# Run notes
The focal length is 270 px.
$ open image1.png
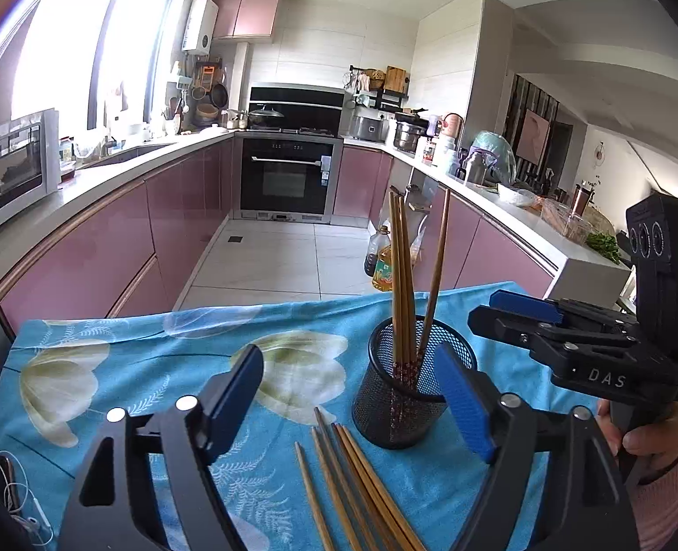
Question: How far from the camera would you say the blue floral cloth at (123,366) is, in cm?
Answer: About 21.7 cm.

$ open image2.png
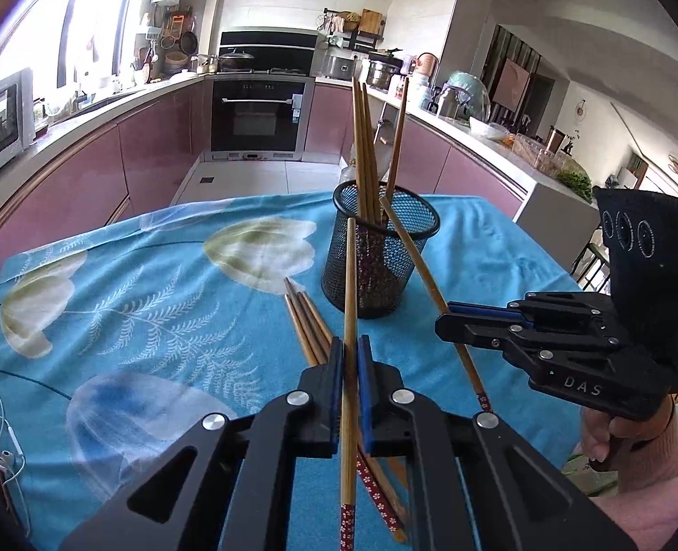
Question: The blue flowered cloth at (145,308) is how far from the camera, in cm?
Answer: About 20.3 cm.

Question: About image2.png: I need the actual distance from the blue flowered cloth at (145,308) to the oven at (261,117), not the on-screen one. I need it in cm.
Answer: About 224.5 cm.

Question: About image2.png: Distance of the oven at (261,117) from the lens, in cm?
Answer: About 194.0 cm.

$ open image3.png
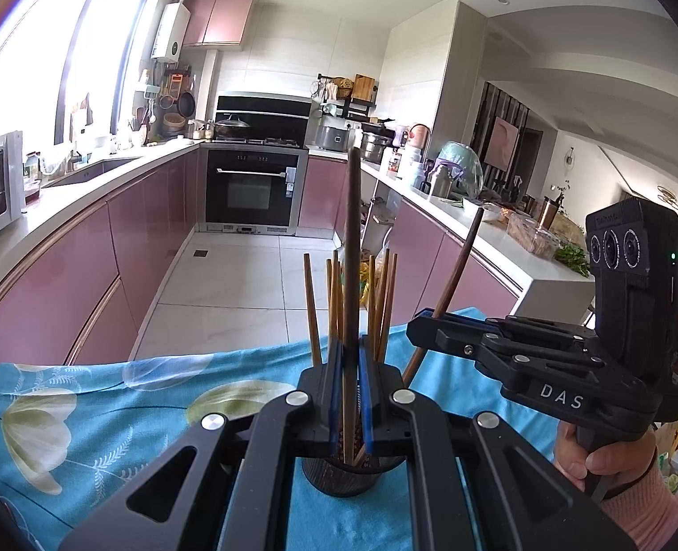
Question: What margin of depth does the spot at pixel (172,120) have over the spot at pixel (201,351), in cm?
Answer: About 70.9 cm.

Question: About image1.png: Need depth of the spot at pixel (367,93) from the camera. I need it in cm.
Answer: About 225.9 cm.

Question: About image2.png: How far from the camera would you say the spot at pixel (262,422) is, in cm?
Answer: About 6.8 cm.

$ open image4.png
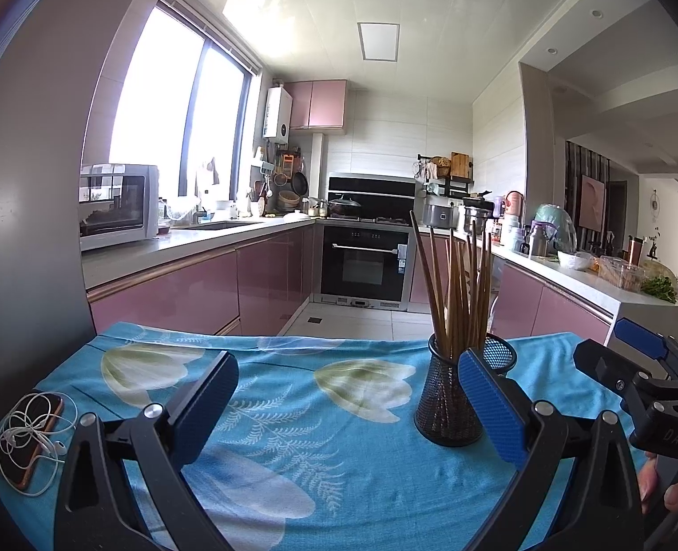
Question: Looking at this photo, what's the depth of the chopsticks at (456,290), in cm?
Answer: About 23.7 cm.

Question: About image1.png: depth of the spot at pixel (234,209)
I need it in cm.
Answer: About 226.1 cm.

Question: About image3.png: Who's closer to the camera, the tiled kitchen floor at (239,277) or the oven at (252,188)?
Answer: The tiled kitchen floor.

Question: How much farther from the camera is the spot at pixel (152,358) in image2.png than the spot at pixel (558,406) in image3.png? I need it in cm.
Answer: 10.3 cm.

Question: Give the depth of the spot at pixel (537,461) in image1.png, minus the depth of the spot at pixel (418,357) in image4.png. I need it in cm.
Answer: -20.2 cm.

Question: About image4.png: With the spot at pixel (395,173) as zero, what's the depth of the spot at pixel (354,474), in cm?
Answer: About -256.3 cm.

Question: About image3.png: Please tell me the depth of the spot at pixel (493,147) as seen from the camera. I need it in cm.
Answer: About 298.0 cm.

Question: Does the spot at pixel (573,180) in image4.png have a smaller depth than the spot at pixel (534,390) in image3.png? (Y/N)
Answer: N.

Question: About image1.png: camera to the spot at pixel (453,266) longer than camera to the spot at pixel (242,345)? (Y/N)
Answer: Y.

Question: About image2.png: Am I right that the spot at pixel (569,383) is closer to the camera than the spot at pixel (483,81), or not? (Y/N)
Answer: Y.

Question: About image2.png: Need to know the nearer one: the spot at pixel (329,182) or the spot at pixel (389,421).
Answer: The spot at pixel (389,421).

